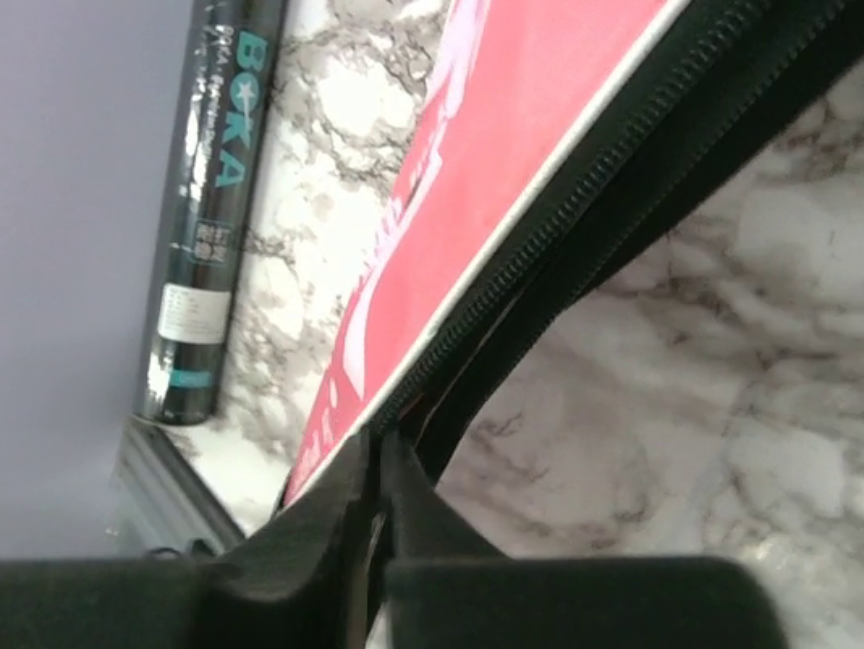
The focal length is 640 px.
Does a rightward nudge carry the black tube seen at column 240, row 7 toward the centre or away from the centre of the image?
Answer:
toward the centre
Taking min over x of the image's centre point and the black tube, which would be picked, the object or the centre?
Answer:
the object
